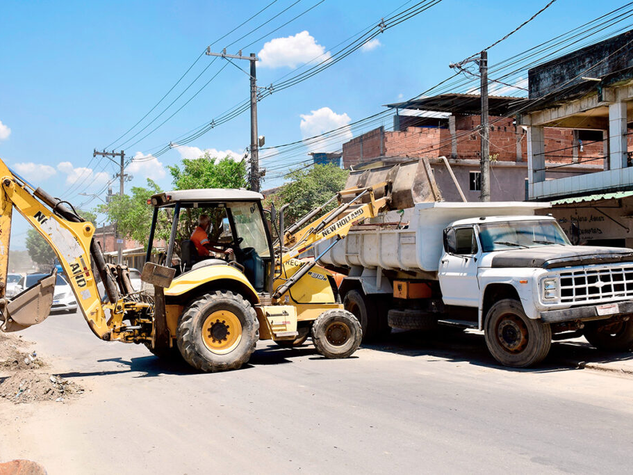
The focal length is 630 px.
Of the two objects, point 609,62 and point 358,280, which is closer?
point 358,280

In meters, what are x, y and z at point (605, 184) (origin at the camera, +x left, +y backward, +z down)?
(-8.39, -18.29, -1.53)

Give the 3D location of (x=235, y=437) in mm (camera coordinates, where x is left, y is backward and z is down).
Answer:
(800, -6211, 1985)

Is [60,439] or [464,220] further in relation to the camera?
[464,220]

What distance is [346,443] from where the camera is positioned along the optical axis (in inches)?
233

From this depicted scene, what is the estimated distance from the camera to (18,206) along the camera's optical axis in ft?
30.8

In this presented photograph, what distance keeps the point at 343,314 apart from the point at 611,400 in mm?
4735

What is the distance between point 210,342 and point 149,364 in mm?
1792

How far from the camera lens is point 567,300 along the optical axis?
9.49m

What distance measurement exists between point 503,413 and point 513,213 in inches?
229

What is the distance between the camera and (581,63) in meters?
20.0

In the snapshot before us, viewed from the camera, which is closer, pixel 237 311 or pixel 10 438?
pixel 10 438

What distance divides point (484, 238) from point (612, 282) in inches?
83.0

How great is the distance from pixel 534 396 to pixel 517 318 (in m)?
2.13

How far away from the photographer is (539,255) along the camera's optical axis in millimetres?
9748

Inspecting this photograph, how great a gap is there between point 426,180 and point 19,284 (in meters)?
20.7

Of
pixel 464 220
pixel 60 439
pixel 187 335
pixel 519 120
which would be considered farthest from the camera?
pixel 519 120

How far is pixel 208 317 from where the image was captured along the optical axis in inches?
381

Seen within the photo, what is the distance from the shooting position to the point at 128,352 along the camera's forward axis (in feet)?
41.3

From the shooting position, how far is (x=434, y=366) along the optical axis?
10388 mm

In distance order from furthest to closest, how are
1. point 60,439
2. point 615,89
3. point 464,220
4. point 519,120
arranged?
point 519,120 → point 615,89 → point 464,220 → point 60,439

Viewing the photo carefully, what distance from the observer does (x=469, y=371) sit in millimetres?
9917

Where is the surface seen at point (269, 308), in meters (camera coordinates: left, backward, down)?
(0.80, -10.56, 1.19)
